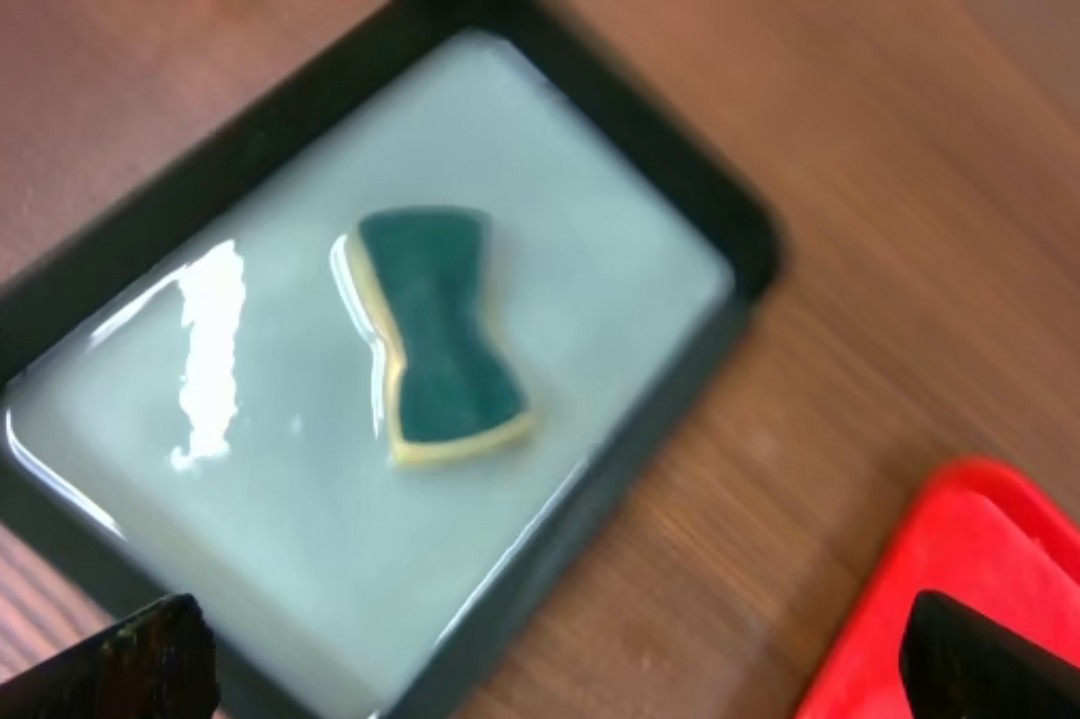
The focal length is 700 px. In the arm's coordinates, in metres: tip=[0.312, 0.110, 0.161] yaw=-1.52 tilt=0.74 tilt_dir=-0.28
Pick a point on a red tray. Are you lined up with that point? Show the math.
Red tray: at (991, 547)
Where the gripper would land if lowered straight down: (423, 582)
Error right in the picture ≈ 0.272 m
Error up in the picture ≈ 0.014 m
Picture right, in the arm's axes = (cos(yaw), sin(yaw)) = (cos(-1.52), sin(-1.52)) = (0.051, -0.999)
Picture up, in the arm's axes = (-sin(yaw), cos(yaw)) = (0.999, 0.051)
Move = error right × picture right + error up × picture up = 0.272 × (0.051, -0.999) + 0.014 × (0.999, 0.051) = (0.028, -0.271) m
Goal = tip + move = (0.312, 0.110) + (0.028, -0.271) = (0.340, -0.161) m
Distance to move = √(0.028² + (-0.271)²) = 0.272 m
Lined up (within 0.02 m)? 0.272 ≥ 0.02, so no
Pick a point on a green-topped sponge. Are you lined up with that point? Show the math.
Green-topped sponge: at (451, 402)
Where the gripper would land if lowered straight down: (423, 582)
Error right in the picture ≈ 0.004 m
Error up in the picture ≈ 0.063 m
Picture right, in the arm's axes = (cos(yaw), sin(yaw)) = (cos(-1.52), sin(-1.52)) = (0.051, -0.999)
Picture up, in the arm's axes = (-sin(yaw), cos(yaw)) = (0.999, 0.051)
Move = error right × picture right + error up × picture up = 0.004 × (0.051, -0.999) + 0.063 × (0.999, 0.051) = (0.063, -0.001) m
Goal = tip + move = (0.312, 0.110) + (0.063, -0.001) = (0.375, 0.109) m
Distance to move = √(0.063² + (-0.001)²) = 0.063 m
Lined up (within 0.02 m)? 0.063 ≥ 0.02, so no
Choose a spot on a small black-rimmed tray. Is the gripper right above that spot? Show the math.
Small black-rimmed tray: at (255, 446)
Where the gripper would land if lowered straight down: (423, 582)
Error right in the picture ≈ -0.063 m
Error up in the picture ≈ 0.047 m
Picture right, in the arm's axes = (cos(yaw), sin(yaw)) = (cos(-1.52), sin(-1.52)) = (0.051, -0.999)
Picture up, in the arm's axes = (-sin(yaw), cos(yaw)) = (0.999, 0.051)
Move = error right × picture right + error up × picture up = -0.063 × (0.051, -0.999) + 0.047 × (0.999, 0.051) = (0.044, 0.065) m
Goal = tip + move = (0.312, 0.110) + (0.044, 0.065) = (0.356, 0.175) m
Distance to move = √(0.044² + 0.065²) = 0.078 m
Lined up (within 0.02 m)? 0.078 ≥ 0.02, so no
